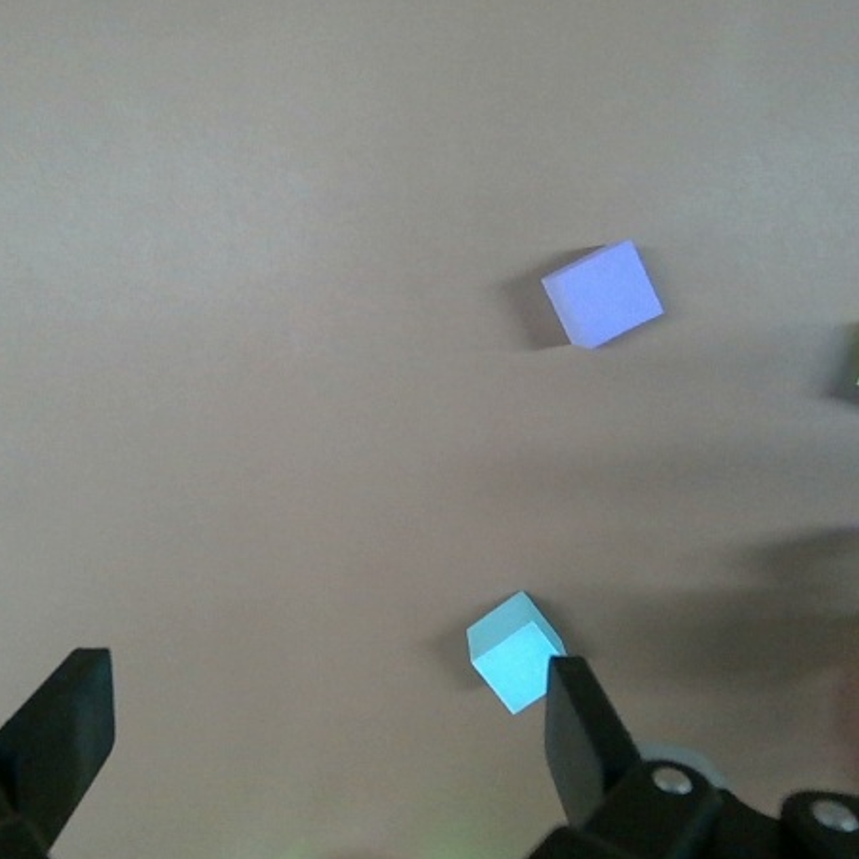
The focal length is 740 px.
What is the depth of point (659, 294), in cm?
59.4
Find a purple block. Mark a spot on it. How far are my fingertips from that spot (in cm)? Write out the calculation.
Where the fingertips would meet: at (331, 693), depth ≈ 16.4 cm
Purple block: at (602, 296), depth ≈ 53.6 cm
Forward = object depth − fingertip depth = 53.6 − 16.4 = 37.2 cm
Right of the fingertips ≈ 17.4 cm
Down from the fingertips ≈ -14.8 cm
Total distance = √(forward² + right² + down²) = √(37.2² + 17.4² + (-14.8)²) = 43.7 cm
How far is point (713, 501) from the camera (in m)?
0.623
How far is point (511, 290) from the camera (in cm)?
59.8
